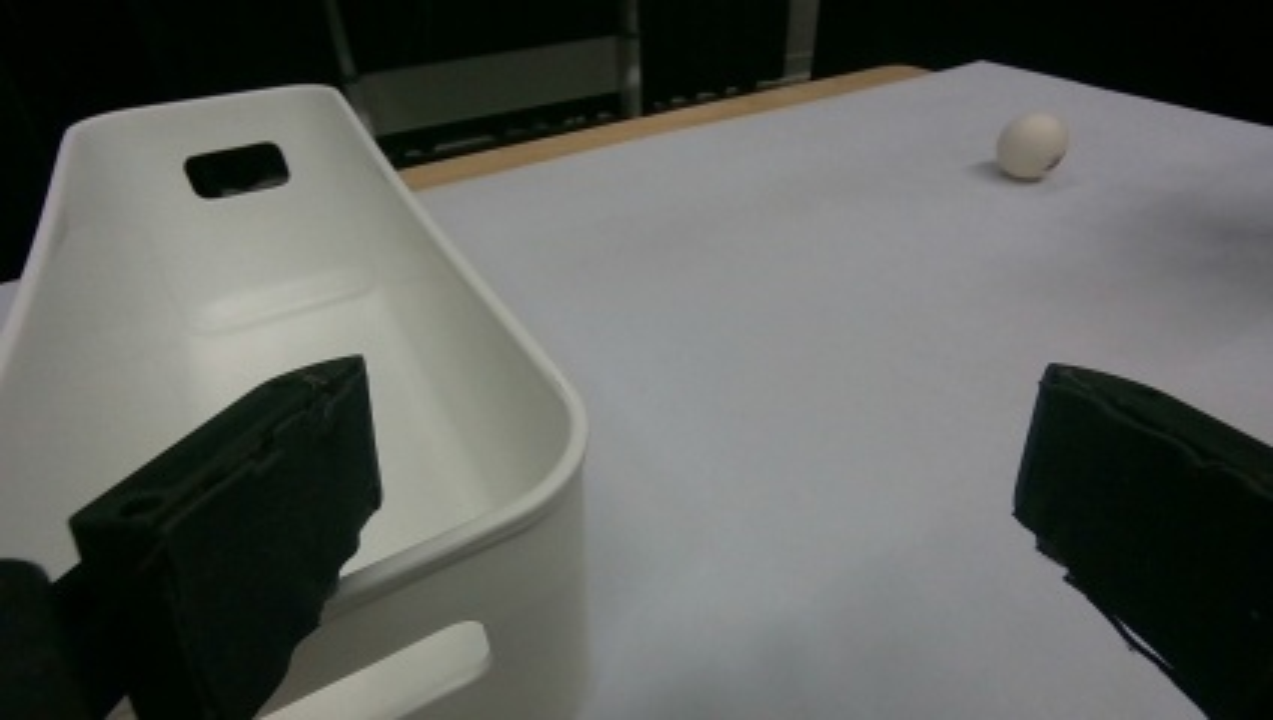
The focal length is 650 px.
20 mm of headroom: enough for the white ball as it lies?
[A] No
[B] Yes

[A]

